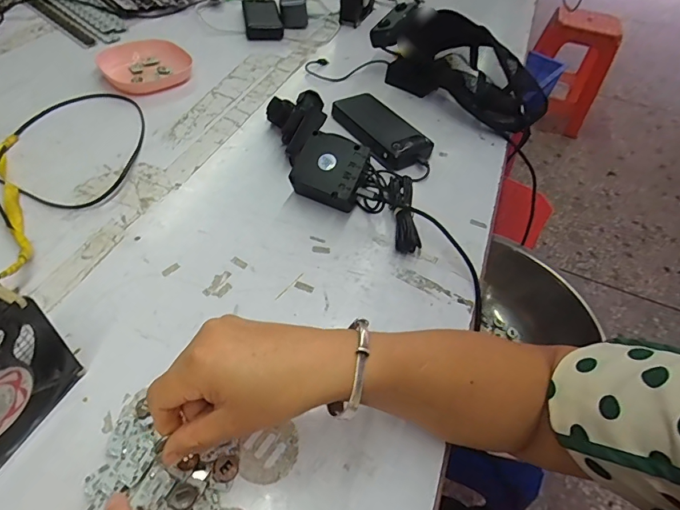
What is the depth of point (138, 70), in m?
0.699
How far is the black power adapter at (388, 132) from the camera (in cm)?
63.0
